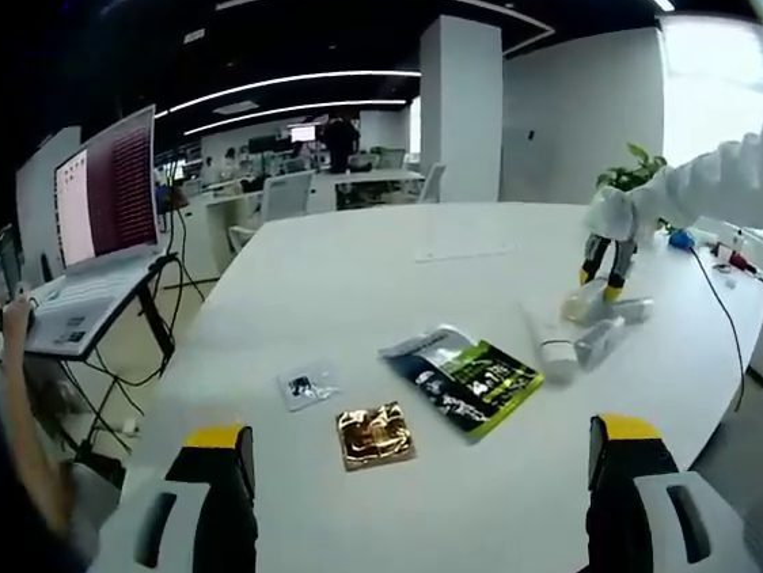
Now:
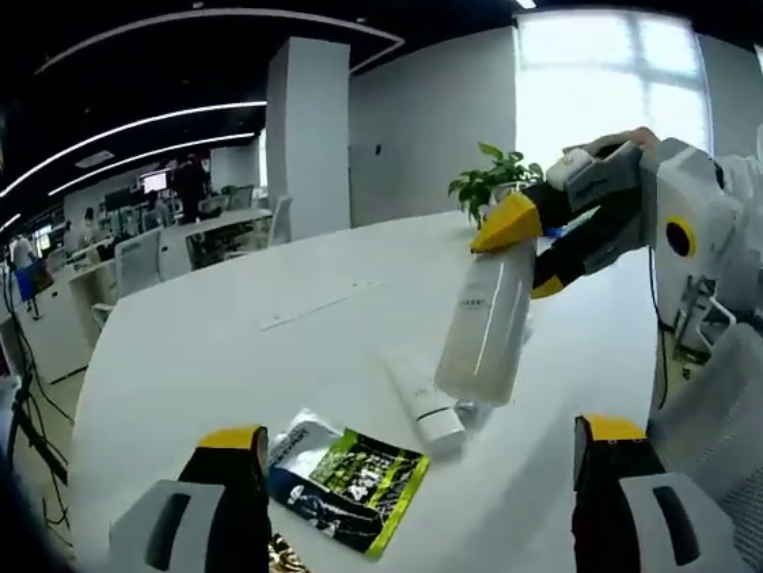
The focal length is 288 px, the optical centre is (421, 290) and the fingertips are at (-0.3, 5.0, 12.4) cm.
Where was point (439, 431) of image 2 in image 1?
[555, 356]
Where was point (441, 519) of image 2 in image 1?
[539, 426]
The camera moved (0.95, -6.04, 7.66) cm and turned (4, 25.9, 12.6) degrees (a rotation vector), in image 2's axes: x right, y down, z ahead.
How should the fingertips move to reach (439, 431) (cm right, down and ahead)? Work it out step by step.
Match in image 1: (555, 356)
Lens distortion: too large to triangulate
Depth by eye ~ 24.9 cm
Right of the camera ~ 1.7 cm
Down from the camera ~ 13.3 cm
From the fingertips = (right, down, depth) - fingertips = (1.7, 13.3, 24.9) - (-0.3, 5.0, 12.4) = (2.0, 8.3, 12.5) cm
Would closing now pinch that exact spot? no
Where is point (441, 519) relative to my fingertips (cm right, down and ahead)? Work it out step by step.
Match in image 1: (539, 426)
Lens distortion: too large to triangulate
Depth by eye ~ 18.7 cm
Right of the camera ~ 1.8 cm
Down from the camera ~ 19.4 cm
From the fingertips = (right, down, depth) - fingertips = (1.8, 19.4, 18.7) - (-0.3, 5.0, 12.4) = (2.1, 14.4, 6.3) cm
Would closing now pinch that exact spot? no
